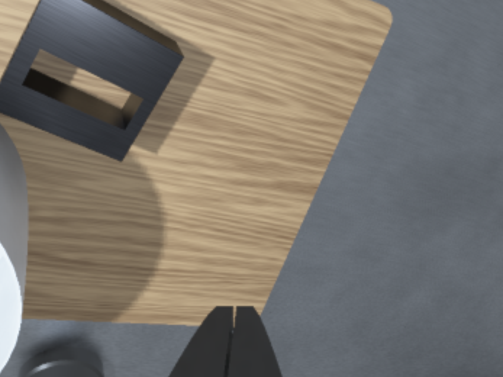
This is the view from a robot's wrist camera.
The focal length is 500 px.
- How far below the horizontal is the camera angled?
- 54°.
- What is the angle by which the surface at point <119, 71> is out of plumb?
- 90°.
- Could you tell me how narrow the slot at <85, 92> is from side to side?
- 3.0 centimetres.
